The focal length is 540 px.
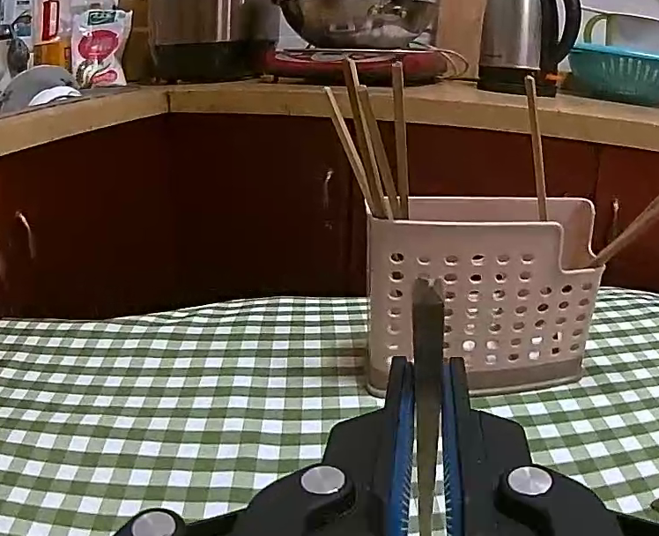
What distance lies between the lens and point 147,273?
0.938 meters

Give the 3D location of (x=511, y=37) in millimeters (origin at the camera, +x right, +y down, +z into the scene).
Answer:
(305, -402, 845)

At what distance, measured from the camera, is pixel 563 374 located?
0.415 m

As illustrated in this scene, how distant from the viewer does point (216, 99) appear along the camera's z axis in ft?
2.839

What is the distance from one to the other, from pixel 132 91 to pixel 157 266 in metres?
0.315

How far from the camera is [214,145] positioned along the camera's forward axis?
906 millimetres

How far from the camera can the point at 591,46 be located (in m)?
0.862

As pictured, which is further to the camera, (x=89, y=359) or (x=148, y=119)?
(x=148, y=119)

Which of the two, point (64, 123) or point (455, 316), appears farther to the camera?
point (64, 123)

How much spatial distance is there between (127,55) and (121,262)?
565 mm

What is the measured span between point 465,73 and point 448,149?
1.594ft

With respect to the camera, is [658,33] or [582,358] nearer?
[582,358]

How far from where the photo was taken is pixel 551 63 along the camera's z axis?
2.727 ft

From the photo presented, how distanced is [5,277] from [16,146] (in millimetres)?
167

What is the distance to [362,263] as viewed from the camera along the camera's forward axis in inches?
34.60

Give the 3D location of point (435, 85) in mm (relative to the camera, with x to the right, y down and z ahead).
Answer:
(193, -345, 969)

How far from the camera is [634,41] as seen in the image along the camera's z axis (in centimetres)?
88.2

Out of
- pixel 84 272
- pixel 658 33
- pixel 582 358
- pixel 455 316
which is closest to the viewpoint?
pixel 455 316

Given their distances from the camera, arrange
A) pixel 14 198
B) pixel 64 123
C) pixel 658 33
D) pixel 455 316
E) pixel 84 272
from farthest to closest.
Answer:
pixel 658 33 > pixel 84 272 > pixel 64 123 > pixel 14 198 > pixel 455 316

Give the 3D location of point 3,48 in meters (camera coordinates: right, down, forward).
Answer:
(-0.744, -0.457, 0.970)

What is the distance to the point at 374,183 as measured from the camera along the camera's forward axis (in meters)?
0.351

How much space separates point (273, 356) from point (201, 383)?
71 millimetres

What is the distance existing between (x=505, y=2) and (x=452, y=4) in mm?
327
